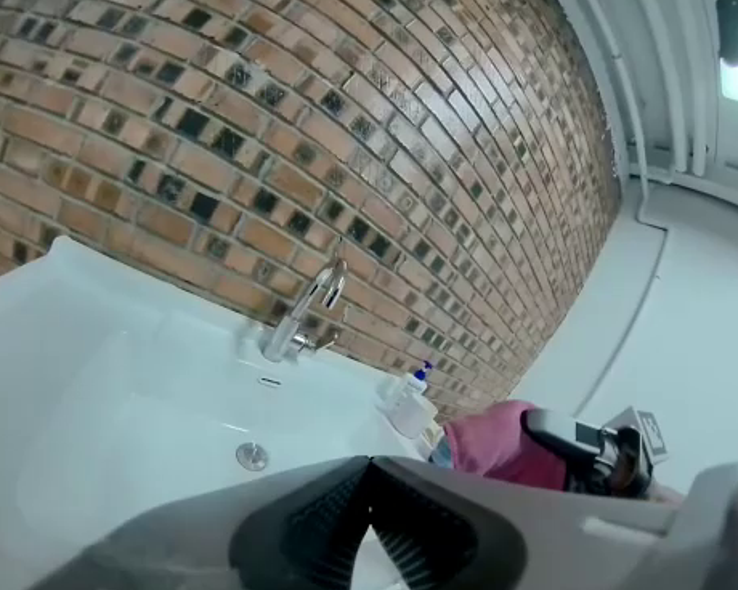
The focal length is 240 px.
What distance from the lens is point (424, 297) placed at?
2.296ft

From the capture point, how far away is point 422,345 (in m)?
0.768

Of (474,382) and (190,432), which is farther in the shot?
(474,382)

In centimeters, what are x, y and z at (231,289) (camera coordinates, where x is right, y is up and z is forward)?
(-28.8, 1.8, 47.0)

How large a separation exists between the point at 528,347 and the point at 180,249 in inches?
56.91

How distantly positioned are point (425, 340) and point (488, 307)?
0.946 feet

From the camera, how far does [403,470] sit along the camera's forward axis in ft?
0.257

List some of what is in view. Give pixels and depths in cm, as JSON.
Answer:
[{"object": "faucet", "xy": [286, 332], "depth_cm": 47.5}, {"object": "cloth", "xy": [501, 443], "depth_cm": 17.2}]

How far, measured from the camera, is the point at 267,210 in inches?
17.84

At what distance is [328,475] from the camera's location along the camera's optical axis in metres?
0.073

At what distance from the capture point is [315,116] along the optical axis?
42.6cm

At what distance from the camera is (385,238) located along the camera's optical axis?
585 mm

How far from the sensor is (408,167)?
54.5cm

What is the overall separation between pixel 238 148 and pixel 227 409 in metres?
0.484

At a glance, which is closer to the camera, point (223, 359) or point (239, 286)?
point (223, 359)

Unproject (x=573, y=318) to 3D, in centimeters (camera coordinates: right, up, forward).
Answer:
(119.9, -9.8, 118.5)

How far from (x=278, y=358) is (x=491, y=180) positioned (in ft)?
2.471
